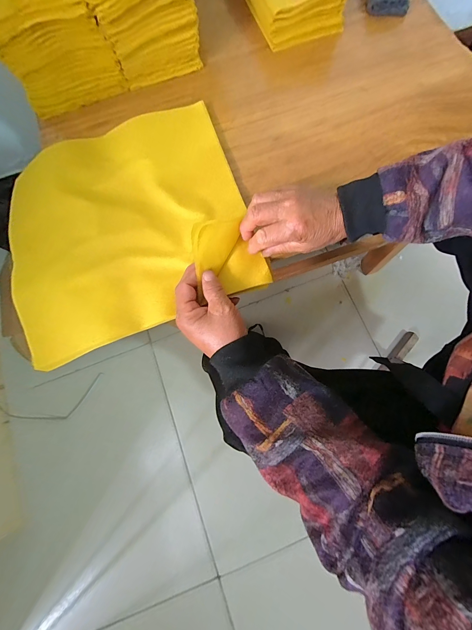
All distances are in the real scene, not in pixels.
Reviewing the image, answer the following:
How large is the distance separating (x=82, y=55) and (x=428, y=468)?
613mm

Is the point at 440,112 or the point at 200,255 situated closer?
the point at 200,255

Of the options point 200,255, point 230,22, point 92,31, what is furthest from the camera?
point 230,22

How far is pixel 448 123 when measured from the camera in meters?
0.35

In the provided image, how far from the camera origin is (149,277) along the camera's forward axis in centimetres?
34.6

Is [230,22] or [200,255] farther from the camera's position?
[230,22]

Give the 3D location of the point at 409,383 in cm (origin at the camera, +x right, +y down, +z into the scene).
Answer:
(22.4, 8.6, 34.1)

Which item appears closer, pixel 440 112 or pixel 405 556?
pixel 405 556

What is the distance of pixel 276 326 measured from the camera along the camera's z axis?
0.77 meters

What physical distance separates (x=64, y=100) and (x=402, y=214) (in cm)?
50.1

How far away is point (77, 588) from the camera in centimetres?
72.3

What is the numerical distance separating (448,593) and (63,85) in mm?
650

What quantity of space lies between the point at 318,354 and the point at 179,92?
0.64 meters

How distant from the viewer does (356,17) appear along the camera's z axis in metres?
0.41

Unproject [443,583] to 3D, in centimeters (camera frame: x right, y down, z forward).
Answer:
(12.2, 15.7, 16.3)

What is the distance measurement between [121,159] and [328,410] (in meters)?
0.41

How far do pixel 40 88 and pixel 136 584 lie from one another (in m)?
1.01

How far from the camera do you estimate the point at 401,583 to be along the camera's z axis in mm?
176

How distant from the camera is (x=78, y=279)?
34.6 centimetres

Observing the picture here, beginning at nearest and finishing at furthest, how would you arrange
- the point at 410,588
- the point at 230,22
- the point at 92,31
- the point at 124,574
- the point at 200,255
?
the point at 410,588 → the point at 200,255 → the point at 92,31 → the point at 230,22 → the point at 124,574

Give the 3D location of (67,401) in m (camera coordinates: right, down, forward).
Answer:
(-0.467, 0.238, 0.815)

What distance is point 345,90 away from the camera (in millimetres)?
388

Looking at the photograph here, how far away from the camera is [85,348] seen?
336mm
